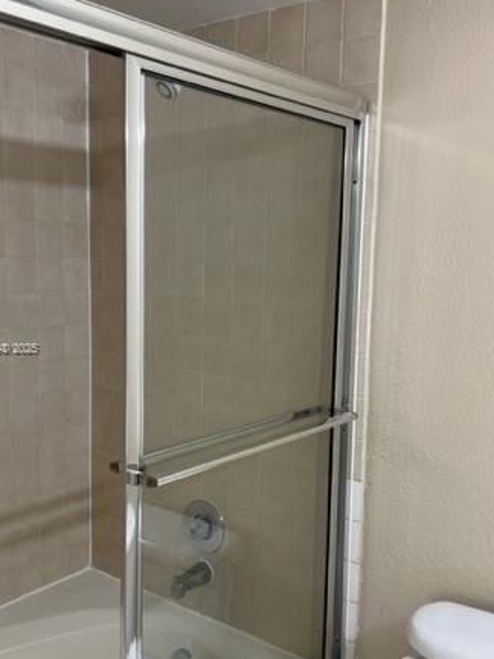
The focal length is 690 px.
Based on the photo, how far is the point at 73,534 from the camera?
7.66ft

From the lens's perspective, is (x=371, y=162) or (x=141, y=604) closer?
(x=141, y=604)

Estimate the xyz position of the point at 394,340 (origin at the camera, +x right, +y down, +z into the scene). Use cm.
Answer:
(35, 3, 167)

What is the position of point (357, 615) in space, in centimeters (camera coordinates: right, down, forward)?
(29, 74, 177)

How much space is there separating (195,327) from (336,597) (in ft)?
2.84

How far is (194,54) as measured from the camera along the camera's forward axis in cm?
122

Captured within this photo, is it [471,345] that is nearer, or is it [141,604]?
[141,604]

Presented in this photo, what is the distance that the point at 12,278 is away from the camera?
2.07 meters

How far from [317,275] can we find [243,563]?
733mm

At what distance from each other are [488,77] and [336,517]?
3.60 feet

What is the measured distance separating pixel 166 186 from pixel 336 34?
70 centimetres

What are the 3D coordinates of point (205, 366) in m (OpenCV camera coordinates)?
(-0.09, 0.08, 1.44)

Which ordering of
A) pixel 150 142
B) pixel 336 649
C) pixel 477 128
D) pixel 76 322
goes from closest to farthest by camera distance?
pixel 150 142 < pixel 477 128 < pixel 336 649 < pixel 76 322

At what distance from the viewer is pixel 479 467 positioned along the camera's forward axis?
1556 millimetres

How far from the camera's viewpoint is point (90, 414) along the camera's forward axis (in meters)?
2.35

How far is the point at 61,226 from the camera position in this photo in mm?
2208

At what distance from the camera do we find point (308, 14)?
5.66ft

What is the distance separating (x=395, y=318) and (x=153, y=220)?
0.70m

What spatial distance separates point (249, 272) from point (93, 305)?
3.02ft

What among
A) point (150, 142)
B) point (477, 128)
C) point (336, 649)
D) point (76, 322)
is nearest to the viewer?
point (150, 142)

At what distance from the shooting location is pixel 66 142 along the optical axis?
2.22 meters

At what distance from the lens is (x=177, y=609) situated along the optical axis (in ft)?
4.78

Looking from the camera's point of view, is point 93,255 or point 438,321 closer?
point 438,321
